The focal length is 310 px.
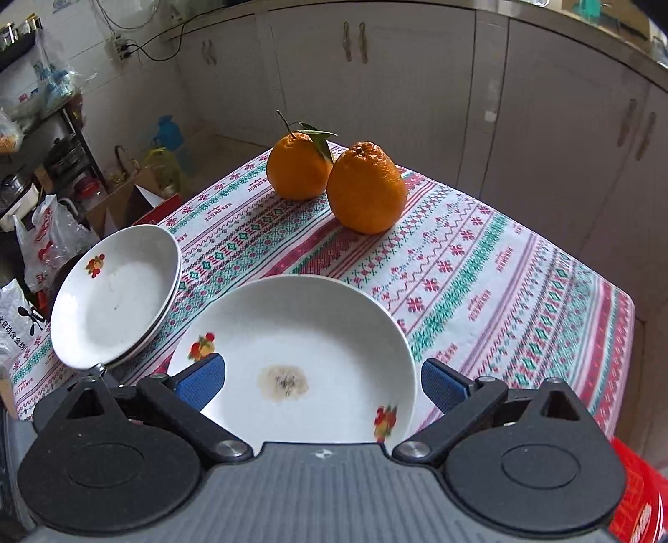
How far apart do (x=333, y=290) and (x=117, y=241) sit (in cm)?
27.2

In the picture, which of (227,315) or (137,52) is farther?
(137,52)

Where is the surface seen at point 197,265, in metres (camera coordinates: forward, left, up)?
(0.321, 0.139, 0.023)

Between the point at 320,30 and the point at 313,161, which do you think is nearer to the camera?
the point at 313,161

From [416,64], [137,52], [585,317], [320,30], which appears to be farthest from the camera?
[137,52]

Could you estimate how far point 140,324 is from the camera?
0.273 m

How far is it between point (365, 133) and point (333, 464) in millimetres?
1109

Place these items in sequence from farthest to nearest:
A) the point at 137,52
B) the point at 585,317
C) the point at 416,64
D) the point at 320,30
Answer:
the point at 137,52, the point at 320,30, the point at 416,64, the point at 585,317

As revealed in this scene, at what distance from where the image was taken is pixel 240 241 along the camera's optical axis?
1.097 ft

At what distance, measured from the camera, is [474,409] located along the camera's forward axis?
7.1cm

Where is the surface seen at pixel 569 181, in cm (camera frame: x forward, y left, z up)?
(60.8, -66.0, 28.6)

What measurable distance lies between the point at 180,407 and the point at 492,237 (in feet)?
1.096

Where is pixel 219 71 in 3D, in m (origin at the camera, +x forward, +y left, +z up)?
(1.171, 0.502, 1.038)

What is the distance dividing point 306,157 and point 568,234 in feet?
2.780

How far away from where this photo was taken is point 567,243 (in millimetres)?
731

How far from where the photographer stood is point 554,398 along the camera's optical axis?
0.074 metres

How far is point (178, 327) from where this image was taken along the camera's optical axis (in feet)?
0.894

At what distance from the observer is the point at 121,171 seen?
54.91 inches

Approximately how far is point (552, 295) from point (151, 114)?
6.285ft

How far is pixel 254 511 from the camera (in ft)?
0.125

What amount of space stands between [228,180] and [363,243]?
0.231m

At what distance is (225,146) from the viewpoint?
1.592 metres

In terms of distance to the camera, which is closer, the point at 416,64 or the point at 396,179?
the point at 396,179
